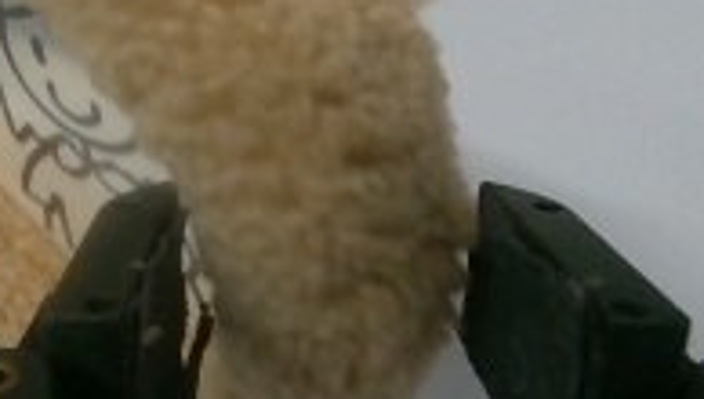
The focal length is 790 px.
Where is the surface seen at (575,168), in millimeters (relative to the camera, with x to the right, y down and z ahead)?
(51, -7, 192)

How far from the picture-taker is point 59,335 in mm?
69

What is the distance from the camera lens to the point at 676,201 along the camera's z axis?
0.607 feet

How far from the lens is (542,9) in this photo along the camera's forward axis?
0.735 ft

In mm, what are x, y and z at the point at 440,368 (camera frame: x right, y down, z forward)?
(18, 35, 165)

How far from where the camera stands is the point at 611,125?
0.198 m

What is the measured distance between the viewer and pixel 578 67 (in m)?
0.211

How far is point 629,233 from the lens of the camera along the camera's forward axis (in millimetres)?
181

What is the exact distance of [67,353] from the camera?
0.228 ft

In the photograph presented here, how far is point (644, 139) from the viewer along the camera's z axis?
0.195m

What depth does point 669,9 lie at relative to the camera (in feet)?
0.721
